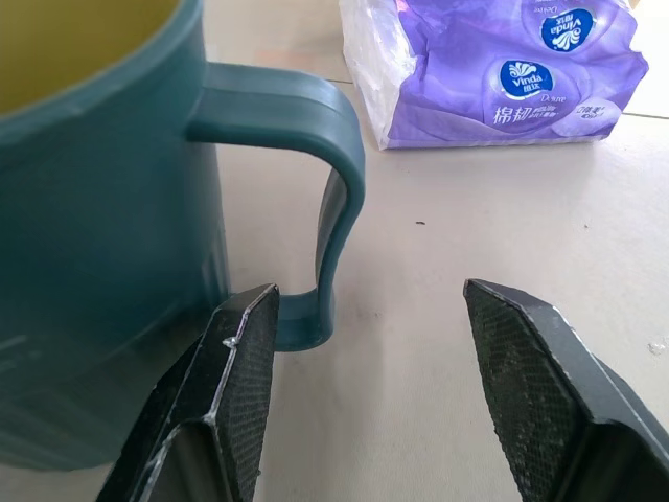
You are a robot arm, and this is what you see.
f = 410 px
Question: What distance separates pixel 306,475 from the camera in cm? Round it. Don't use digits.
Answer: Ten centimetres.

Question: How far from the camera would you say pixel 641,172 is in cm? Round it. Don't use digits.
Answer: Twenty centimetres.

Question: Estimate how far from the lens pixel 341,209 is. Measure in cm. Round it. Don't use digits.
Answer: Eight centimetres.

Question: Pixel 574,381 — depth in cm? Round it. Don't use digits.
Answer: Six centimetres.

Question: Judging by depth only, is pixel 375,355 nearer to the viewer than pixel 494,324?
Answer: No.

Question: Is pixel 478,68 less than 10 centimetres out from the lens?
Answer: No.

